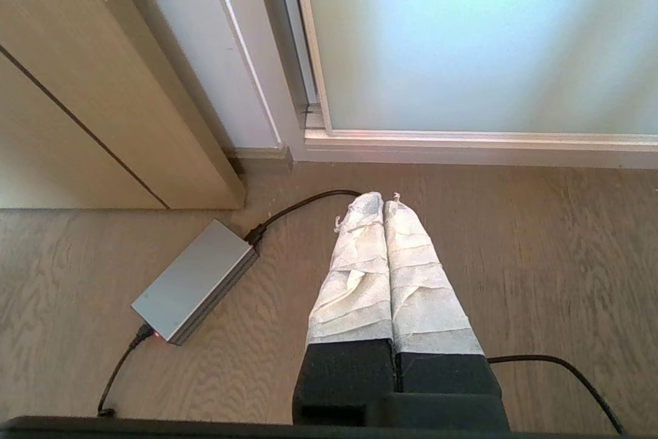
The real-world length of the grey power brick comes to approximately 218 mm.
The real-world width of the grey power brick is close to 114 mm.
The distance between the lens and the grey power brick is 718 mm.
